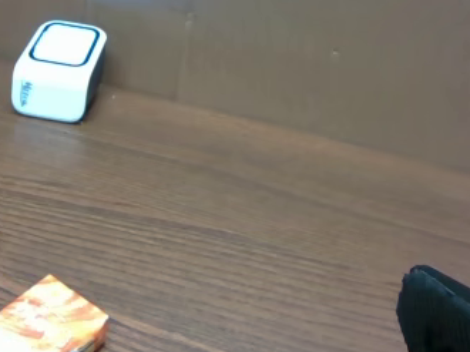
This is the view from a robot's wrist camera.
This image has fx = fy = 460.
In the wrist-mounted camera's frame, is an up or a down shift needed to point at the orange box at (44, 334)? Down.
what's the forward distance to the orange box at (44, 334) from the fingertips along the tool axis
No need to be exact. 0.11 metres.
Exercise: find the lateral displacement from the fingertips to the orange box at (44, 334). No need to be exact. Left 0.08 metres.
